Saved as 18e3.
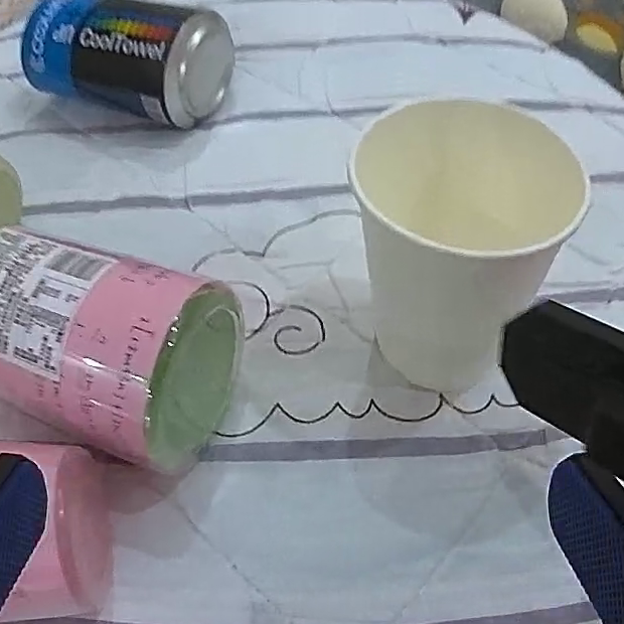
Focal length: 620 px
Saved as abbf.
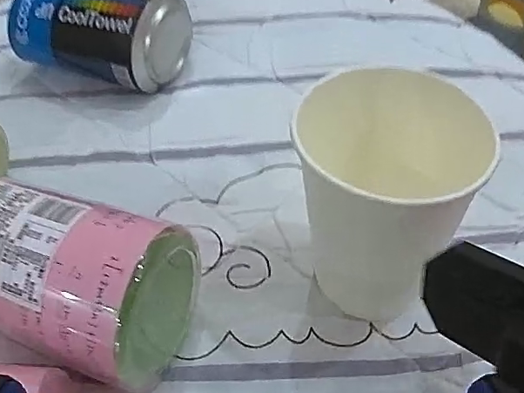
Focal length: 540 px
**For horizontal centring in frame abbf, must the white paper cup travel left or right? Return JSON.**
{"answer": "left"}

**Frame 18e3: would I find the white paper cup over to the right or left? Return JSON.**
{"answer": "right"}

